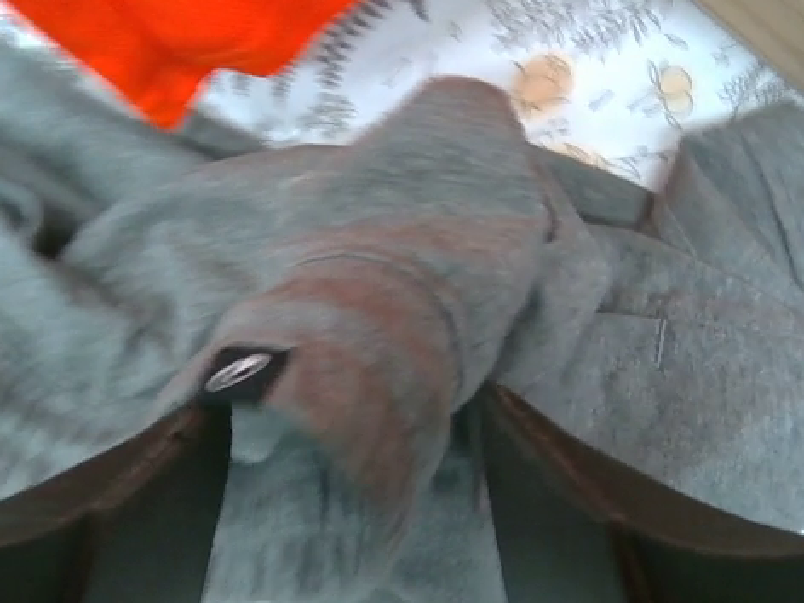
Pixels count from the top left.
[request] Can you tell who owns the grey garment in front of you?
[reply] No, I can't tell from the photo who owns it.
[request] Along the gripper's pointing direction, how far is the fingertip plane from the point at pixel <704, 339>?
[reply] 42 millimetres.
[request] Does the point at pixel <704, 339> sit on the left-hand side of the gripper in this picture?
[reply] Nope.
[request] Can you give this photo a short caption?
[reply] Gripper over crumpled grey fabric
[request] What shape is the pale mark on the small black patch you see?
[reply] It's a thin, slanted oval.
